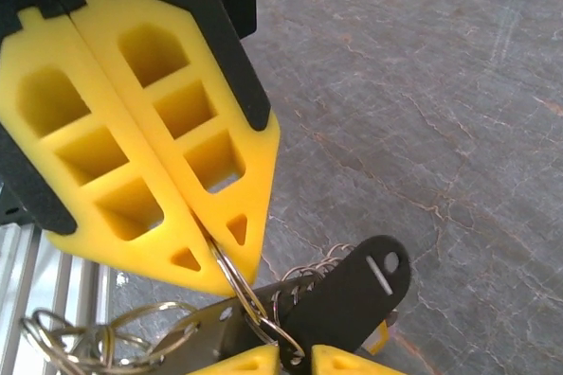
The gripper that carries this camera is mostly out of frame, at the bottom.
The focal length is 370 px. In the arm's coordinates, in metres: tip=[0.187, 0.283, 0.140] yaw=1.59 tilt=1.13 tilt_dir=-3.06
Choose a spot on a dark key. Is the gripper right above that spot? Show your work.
Dark key: at (354, 294)
Going straight down, the gripper lands at: (299, 368)
Error right in the picture ≈ 0.016 m
Error up in the picture ≈ 0.018 m
Picture right, in the arm's axes = (cos(yaw), sin(yaw)) = (cos(1.59), sin(1.59)) = (-0.019, 1.000)
Picture up, in the arm's axes = (-sin(yaw), cos(yaw)) = (-1.000, -0.019)
Move = error right × picture right + error up × picture up = 0.016 × (-0.019, 1.000) + 0.018 × (-1.000, -0.019) = (-0.018, 0.016) m
Goal = tip + move = (0.187, 0.283) + (-0.018, 0.016) = (0.169, 0.299) m
Distance to move = √((-0.018)² + 0.016²) = 0.024 m
Lined up (within 0.02 m)? 0.024 ≥ 0.02, so no
